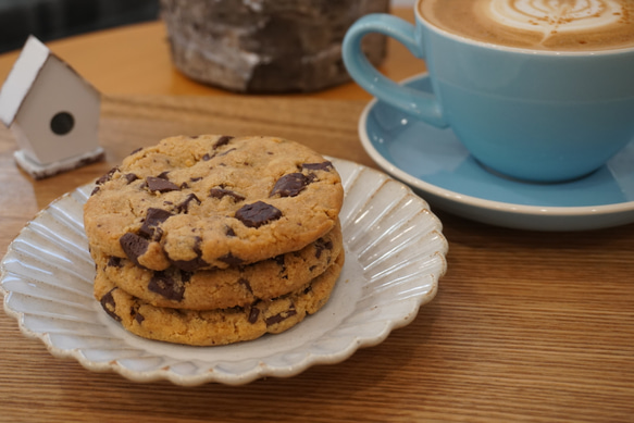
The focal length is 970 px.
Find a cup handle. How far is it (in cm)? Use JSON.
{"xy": [381, 82], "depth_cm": 40.7}
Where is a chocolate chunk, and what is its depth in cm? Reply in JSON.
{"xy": [257, 214], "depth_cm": 28.4}
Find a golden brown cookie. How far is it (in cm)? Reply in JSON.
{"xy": [212, 202], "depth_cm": 29.6}
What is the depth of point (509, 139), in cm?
35.5
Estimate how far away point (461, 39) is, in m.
0.341
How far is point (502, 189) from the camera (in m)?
0.366
